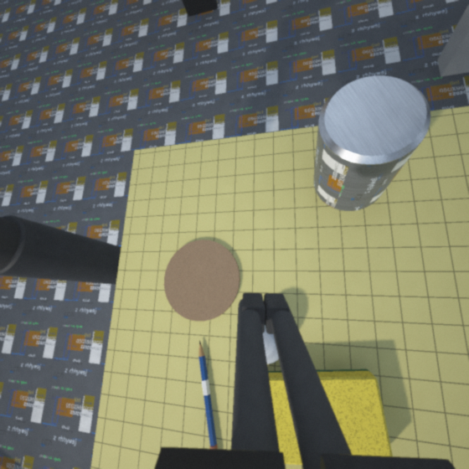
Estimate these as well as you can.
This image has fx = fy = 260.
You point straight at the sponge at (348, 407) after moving 80 mm to the right and 123 mm down.
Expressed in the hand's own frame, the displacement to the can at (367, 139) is 77 mm to the right, 92 mm up and 74 mm forward.
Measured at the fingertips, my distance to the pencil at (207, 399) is 199 mm.
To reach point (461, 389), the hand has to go right.
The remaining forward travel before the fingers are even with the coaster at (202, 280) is 169 mm.
